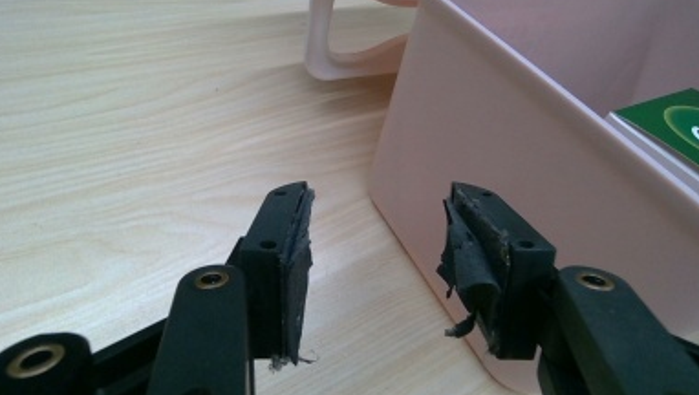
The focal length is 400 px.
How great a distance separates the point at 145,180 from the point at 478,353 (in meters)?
0.200

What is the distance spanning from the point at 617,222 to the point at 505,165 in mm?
41

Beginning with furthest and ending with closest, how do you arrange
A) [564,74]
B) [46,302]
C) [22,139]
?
[564,74] > [22,139] > [46,302]

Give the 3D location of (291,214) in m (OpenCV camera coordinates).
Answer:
(-0.013, 0.004, 0.089)

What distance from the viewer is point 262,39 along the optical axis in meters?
0.344

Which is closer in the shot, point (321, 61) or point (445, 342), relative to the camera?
point (445, 342)

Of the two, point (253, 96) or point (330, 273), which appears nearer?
point (330, 273)

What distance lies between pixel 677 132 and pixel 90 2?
1.425 feet

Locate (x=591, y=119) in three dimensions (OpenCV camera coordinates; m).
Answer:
(0.067, -0.021, 0.109)

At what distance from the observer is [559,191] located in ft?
0.414

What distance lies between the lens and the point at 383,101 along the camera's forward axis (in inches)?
12.40

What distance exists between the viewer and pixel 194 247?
0.667ft

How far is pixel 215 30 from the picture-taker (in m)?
0.340

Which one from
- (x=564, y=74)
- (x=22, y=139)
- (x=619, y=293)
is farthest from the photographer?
(x=564, y=74)

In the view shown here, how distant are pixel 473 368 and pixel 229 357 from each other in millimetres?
164

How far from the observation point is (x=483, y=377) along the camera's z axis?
186 mm

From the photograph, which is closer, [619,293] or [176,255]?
[619,293]

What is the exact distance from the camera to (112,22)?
321mm

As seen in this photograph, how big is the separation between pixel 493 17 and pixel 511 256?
17.1cm

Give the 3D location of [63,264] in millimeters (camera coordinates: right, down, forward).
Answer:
(-136, 32, 186)

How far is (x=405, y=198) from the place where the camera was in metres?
0.208

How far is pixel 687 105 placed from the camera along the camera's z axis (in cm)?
22.9

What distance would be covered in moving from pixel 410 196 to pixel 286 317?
0.135 meters
